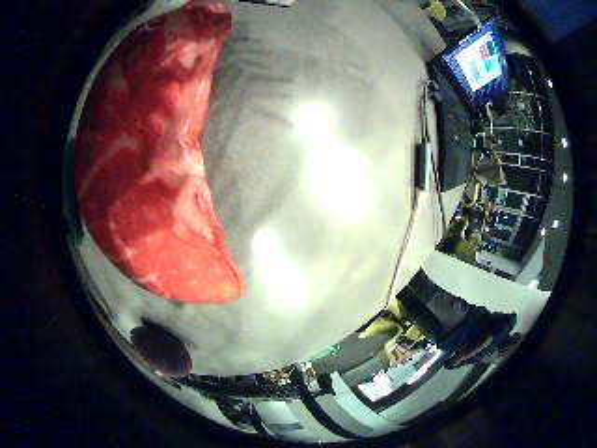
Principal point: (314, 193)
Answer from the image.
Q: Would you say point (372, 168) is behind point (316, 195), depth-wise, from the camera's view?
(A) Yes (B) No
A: (A)
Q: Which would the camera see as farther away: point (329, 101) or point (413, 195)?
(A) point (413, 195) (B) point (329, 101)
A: (A)
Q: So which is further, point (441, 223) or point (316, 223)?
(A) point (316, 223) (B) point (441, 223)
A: (B)
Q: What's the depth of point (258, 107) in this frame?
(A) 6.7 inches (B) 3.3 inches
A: (B)
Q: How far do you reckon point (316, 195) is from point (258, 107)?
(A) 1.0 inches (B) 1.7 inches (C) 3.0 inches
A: (C)
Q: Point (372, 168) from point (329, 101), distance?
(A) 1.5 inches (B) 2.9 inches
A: (B)
